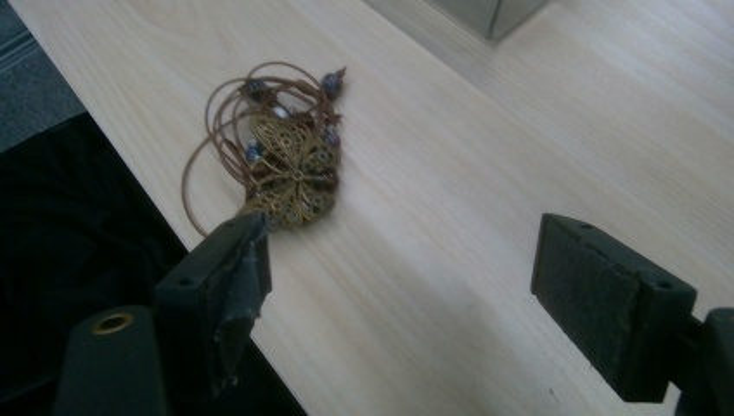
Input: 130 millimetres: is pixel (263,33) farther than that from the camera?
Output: Yes.
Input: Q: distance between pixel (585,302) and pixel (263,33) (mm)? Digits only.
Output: 180
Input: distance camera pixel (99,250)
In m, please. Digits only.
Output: 0.242
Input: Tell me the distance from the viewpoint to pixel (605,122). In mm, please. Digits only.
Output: 156
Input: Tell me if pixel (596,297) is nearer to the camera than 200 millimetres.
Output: Yes.
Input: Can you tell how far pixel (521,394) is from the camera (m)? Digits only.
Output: 0.123
